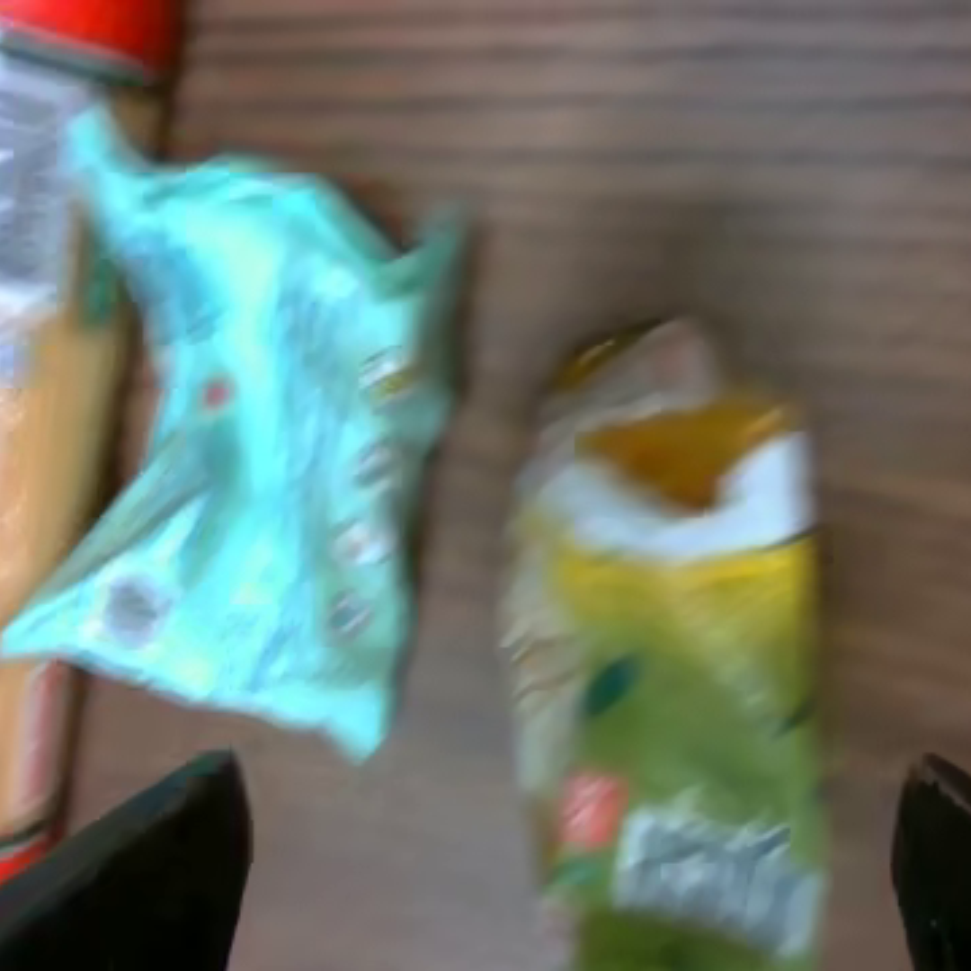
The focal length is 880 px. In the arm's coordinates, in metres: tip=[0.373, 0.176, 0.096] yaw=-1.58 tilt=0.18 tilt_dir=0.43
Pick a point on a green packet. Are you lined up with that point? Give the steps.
Green packet: at (230, 597)
Where the gripper would land: (593, 594)
Offset right in the image ≈ -0.074 m
Offset up in the image ≈ -0.011 m
Image right, in the arm's axes = (cos(yaw), sin(yaw)) = (cos(-1.58), sin(-1.58)) = (-0.009, -1.000)
Image up, in the arm's axes = (-sin(yaw), cos(yaw)) = (1.000, -0.009)
Move = offset right · image right + offset up · image up = -0.074 · (-0.009, -1.000) + (-0.011) · (1.000, -0.009) = (-0.010, 0.074) m
Goal = tip + move = (0.373, 0.176) + (-0.010, 0.074) = (0.363, 0.250) m
Distance to move = √((-0.010)² + 0.074²) = 0.075 m
Lined up (within 0.02 m)? 0.075 ≥ 0.02, so no
